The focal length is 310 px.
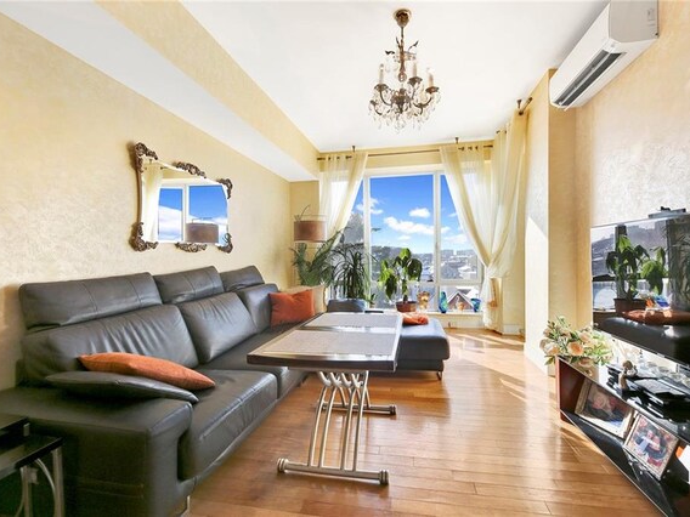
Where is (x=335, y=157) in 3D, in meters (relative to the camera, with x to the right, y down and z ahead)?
(-0.13, -1.59, 4.88)

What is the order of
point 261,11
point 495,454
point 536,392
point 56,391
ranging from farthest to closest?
1. point 536,392
2. point 261,11
3. point 495,454
4. point 56,391

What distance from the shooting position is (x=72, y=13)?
1.58 m

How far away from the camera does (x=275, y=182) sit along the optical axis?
4630 mm

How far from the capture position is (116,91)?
7.16 ft

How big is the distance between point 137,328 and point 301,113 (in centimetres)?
281

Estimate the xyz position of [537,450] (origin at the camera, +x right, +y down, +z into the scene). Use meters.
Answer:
(1.16, 1.16, 1.82)

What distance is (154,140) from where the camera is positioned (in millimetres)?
2515

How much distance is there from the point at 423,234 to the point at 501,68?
2581mm

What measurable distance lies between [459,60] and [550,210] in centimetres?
159

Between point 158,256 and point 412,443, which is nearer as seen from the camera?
point 412,443

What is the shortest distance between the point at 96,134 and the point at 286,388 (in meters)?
2.10

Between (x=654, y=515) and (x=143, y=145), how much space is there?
145 inches

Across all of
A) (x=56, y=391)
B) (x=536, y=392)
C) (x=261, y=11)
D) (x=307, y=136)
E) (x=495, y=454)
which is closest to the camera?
(x=56, y=391)

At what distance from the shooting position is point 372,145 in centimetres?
466

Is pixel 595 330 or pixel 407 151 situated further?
pixel 407 151

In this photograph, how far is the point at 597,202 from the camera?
98.5 inches

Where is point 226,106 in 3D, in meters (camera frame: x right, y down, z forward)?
(-0.94, -1.22, 2.54)

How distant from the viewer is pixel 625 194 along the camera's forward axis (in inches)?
85.4

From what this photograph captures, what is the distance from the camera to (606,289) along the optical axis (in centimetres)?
194

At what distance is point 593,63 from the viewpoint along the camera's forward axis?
213 centimetres

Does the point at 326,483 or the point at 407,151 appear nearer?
the point at 326,483

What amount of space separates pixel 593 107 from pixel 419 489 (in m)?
3.14
